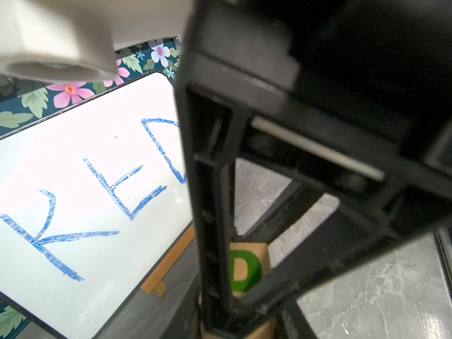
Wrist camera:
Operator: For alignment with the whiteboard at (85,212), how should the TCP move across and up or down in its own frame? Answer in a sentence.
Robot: The alignment correction needed for the whiteboard at (85,212) in the end effector's frame is 25.9 cm to the left and 11.2 cm down.
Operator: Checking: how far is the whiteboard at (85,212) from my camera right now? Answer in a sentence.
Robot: From the viewpoint of this photo, the whiteboard at (85,212) is 31.4 cm away.
